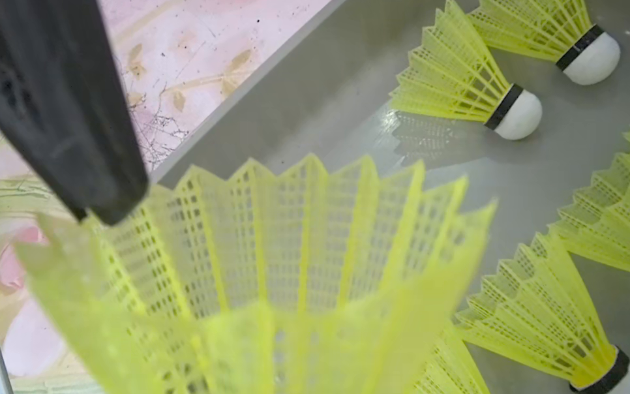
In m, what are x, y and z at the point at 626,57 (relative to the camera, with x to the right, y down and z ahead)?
(0.175, -0.072, 0.276)

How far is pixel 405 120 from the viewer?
301mm

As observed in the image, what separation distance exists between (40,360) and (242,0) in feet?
1.048

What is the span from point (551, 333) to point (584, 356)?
20 mm

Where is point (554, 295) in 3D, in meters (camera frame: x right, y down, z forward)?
(0.100, 0.040, 0.195)

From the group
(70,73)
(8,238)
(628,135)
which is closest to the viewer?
(70,73)

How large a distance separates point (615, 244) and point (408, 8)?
0.589 ft

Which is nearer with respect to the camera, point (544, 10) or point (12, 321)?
point (544, 10)

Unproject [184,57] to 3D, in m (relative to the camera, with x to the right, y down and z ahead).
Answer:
(-0.115, -0.112, 0.382)

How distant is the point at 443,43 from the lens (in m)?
0.252

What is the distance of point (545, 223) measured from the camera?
254 millimetres

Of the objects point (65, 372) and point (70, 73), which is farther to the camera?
point (65, 372)

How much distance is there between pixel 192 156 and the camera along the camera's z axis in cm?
26.6

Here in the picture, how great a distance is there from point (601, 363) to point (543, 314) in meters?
0.036

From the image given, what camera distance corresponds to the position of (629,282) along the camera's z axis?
233mm

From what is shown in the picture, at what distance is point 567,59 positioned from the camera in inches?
10.44

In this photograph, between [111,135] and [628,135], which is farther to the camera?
[628,135]

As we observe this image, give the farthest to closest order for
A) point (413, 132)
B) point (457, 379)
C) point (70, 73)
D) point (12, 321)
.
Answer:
1. point (12, 321)
2. point (413, 132)
3. point (457, 379)
4. point (70, 73)

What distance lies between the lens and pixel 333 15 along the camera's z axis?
273 mm

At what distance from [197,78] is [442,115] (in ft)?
0.665

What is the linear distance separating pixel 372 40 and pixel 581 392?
219mm

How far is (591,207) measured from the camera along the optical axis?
250mm

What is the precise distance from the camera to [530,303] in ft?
0.634
